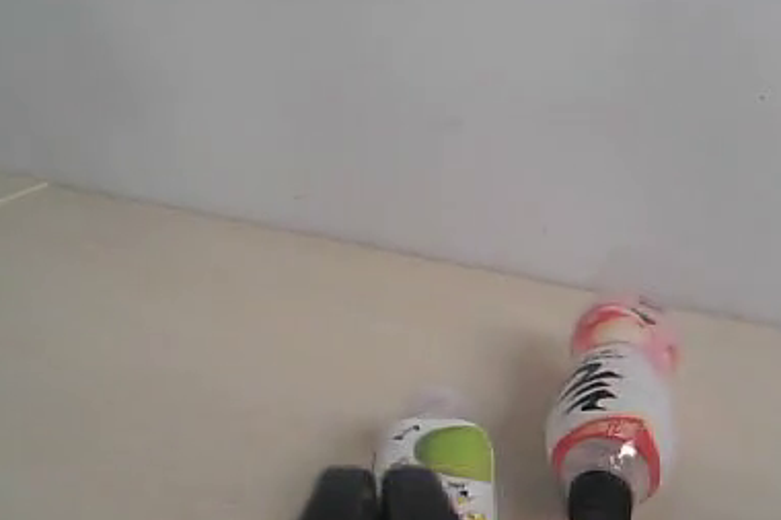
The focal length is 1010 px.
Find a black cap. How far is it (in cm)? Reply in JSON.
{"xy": [597, 494], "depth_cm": 48.9}
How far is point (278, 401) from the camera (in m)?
0.668
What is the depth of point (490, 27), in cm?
74.9
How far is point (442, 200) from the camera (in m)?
0.839
